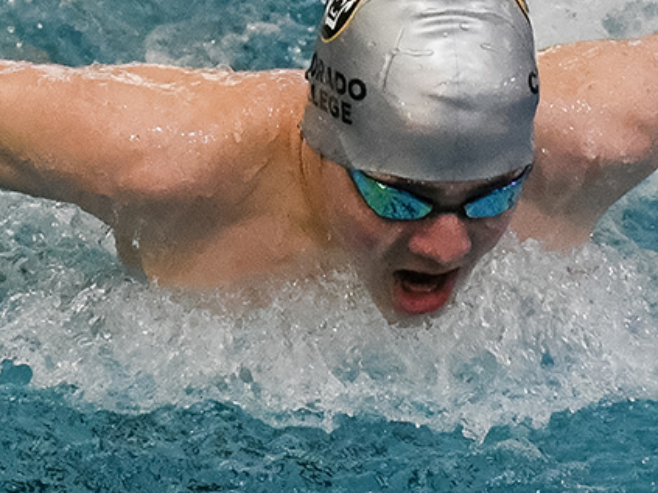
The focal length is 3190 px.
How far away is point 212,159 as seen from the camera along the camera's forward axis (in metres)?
5.01

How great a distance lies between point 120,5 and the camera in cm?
792

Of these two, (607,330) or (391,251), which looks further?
(607,330)

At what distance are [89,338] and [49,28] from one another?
2.18 meters

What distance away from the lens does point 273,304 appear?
5.52m

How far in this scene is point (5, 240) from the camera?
6.25m

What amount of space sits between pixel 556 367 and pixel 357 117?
1.31m

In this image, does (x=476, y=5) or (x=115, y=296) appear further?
(x=115, y=296)

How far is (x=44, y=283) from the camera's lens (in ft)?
19.5

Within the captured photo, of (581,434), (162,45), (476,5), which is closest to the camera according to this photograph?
(476,5)

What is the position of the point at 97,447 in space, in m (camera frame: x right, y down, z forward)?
(-0.38, 0.33, 5.31)

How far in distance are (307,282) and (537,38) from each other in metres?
2.45

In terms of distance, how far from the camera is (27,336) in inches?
224

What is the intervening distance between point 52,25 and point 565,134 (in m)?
2.56

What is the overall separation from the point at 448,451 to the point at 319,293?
364 mm

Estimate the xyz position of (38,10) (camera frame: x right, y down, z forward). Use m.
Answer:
(-0.71, -0.58, 7.83)

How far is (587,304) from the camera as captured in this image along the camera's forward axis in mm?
5888

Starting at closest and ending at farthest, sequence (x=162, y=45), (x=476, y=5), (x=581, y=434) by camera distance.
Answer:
(x=476, y=5)
(x=581, y=434)
(x=162, y=45)

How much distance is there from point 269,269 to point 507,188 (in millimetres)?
823

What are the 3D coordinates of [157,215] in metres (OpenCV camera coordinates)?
(-0.28, -0.05, 5.16)

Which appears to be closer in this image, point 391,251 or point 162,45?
point 391,251

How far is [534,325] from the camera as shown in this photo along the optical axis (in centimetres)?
580

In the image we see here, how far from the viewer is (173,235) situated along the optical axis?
5293mm
